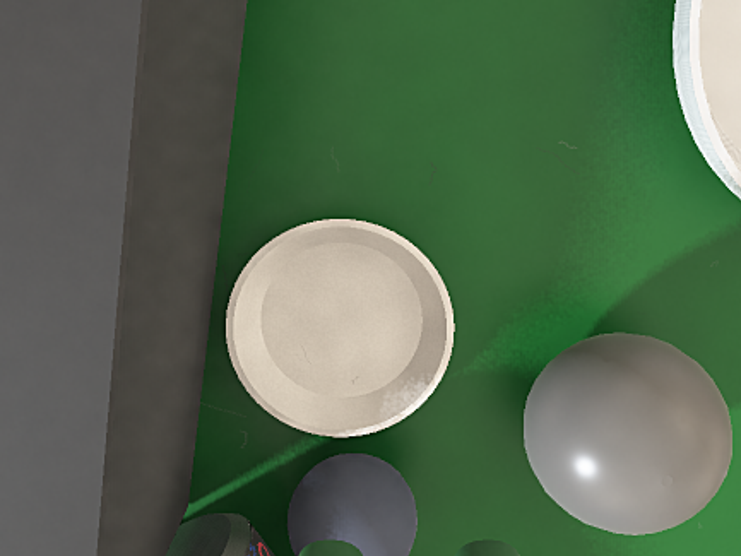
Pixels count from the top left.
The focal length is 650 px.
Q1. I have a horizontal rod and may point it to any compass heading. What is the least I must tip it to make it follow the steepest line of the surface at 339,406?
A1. Approximately 54°

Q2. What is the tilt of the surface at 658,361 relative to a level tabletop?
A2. Approximately 65°

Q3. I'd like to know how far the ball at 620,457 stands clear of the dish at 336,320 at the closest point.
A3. Approximately 2.6 cm

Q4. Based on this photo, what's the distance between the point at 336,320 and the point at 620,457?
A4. Approximately 9.1 cm

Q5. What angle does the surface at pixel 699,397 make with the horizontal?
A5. Approximately 49°

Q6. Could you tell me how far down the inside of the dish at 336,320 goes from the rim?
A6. Approximately 1.1 cm

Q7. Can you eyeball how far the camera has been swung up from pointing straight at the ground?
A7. Approximately 12°

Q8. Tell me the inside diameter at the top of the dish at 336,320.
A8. Approximately 6.3 cm

